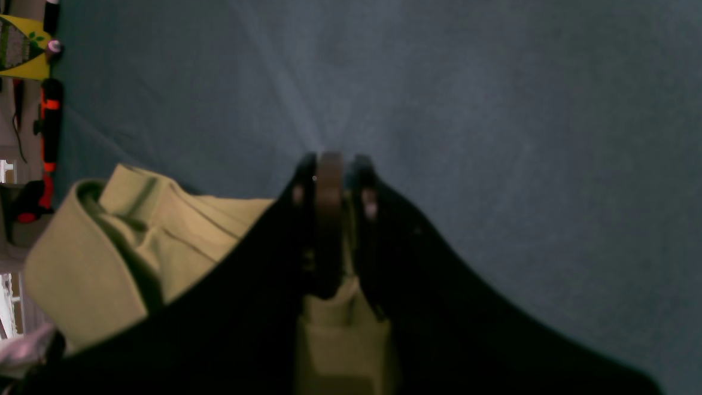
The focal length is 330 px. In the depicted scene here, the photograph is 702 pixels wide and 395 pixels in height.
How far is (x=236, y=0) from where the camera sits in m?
0.17

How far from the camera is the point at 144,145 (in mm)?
256

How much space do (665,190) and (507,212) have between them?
35 mm

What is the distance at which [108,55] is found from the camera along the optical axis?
0.29 meters

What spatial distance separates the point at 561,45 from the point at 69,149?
1.628 feet

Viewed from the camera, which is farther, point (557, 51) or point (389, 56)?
point (389, 56)

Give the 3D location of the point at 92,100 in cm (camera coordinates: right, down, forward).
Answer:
(-26.4, -9.9, 32.7)

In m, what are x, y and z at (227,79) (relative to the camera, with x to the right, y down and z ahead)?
(-0.070, -0.067, 0.183)

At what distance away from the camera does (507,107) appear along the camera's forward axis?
0.10m

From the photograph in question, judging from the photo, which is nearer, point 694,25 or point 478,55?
point 694,25

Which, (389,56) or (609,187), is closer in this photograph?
(609,187)

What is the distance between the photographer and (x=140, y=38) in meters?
0.25

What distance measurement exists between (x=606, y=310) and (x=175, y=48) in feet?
0.85

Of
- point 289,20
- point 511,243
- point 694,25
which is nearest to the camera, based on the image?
point 694,25

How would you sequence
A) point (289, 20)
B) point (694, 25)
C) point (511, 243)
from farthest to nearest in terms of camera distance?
1. point (289, 20)
2. point (511, 243)
3. point (694, 25)

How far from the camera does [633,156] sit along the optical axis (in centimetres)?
7.9

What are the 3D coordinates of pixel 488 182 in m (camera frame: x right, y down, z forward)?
(0.042, -0.005, 0.101)

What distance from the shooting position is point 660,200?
0.251ft

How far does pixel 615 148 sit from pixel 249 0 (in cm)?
17.1

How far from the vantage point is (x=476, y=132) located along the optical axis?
10.2cm

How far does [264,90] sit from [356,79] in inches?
2.28

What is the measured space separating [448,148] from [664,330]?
0.07 m

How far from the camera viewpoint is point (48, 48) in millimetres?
393
